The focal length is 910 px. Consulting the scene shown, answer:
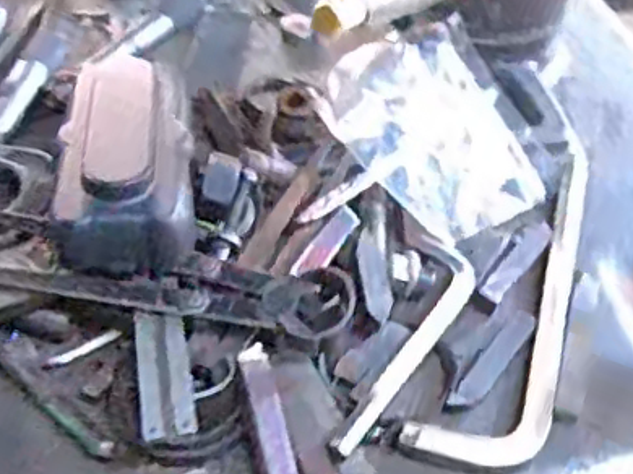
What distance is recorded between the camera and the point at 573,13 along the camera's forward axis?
527 millimetres

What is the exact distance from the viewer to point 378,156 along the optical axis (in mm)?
390

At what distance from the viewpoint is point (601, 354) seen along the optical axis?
33.8 centimetres

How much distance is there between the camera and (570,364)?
33.1 cm

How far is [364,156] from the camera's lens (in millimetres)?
389

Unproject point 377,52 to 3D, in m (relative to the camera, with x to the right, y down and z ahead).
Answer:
(0.028, -0.084, 0.416)

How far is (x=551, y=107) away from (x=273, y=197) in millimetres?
157

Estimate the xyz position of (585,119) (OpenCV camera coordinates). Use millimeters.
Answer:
(135, -59, 454)

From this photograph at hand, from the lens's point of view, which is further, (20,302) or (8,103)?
(8,103)

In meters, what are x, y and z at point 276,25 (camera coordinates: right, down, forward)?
(-0.021, -0.111, 0.479)

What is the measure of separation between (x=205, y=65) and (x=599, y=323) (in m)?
0.225

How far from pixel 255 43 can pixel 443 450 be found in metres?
0.250

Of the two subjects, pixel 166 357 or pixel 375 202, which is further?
pixel 375 202

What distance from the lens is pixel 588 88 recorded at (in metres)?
0.475

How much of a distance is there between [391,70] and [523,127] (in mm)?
68

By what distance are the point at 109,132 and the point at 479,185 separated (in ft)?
0.520

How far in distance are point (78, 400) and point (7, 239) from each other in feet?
0.234

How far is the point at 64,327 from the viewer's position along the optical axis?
0.332 m

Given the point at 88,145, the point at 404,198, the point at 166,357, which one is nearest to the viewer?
the point at 166,357

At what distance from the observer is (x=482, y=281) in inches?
14.07

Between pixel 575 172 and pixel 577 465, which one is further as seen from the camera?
pixel 575 172

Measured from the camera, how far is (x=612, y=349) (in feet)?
1.120

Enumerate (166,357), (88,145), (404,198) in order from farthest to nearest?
1. (404,198)
2. (88,145)
3. (166,357)
